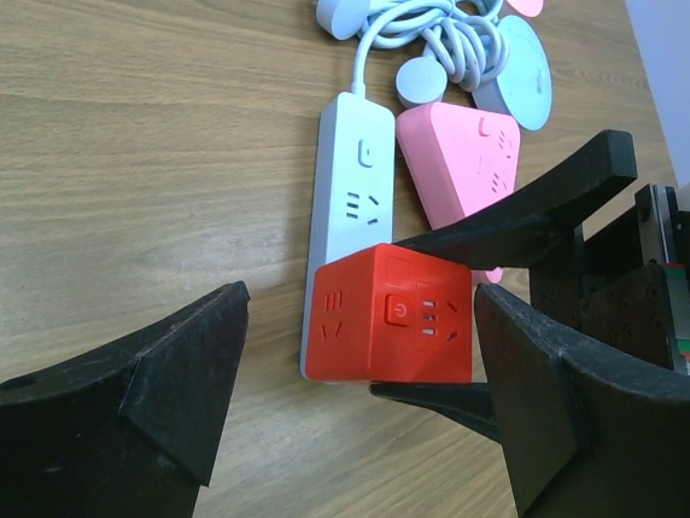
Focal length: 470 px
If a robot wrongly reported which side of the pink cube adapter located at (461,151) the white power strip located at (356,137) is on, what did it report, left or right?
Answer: Right.
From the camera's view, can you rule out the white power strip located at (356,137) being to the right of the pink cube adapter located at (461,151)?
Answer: Yes.
